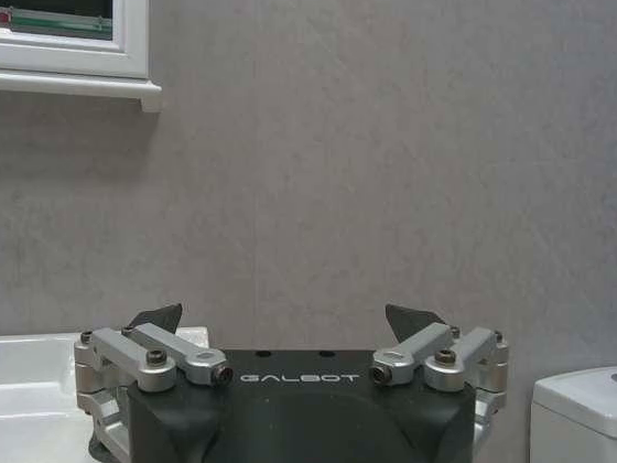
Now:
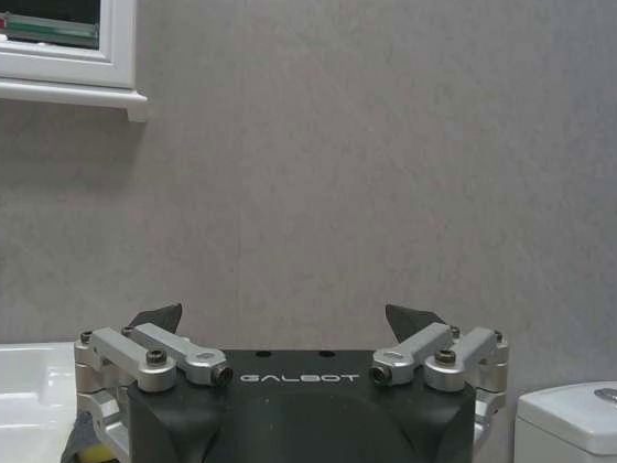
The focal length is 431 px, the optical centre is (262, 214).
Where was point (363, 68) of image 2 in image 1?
[375, 54]
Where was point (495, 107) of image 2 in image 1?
[509, 91]
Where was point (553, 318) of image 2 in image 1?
[569, 303]
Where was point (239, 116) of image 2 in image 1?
[252, 105]
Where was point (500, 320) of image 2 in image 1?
[516, 306]
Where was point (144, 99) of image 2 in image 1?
[159, 89]
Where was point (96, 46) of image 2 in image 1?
[108, 37]
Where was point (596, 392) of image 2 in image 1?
[613, 377]
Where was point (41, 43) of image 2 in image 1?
[50, 35]
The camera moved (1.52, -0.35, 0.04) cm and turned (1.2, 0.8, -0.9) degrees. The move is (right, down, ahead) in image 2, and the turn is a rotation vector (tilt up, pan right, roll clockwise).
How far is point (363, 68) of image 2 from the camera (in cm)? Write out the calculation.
Same point in image 1: (375, 54)
Lens distortion: small
Without the rotation = (375, 54) rotated by (-1.2, -0.8, 0.9) degrees = (370, 66)
Shift in x = 370 − 363 = 7 px, too small to triangulate
Estimated depth ≈ 83.5 cm
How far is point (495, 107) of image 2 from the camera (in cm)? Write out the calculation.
Same point in image 1: (509, 91)
Lens distortion: small
Without the rotation = (509, 91) rotated by (-1.2, -0.8, 0.9) degrees = (502, 105)
Shift in x = 502 − 495 = 7 px, too small to triangulate
Estimated depth ≈ 90.9 cm
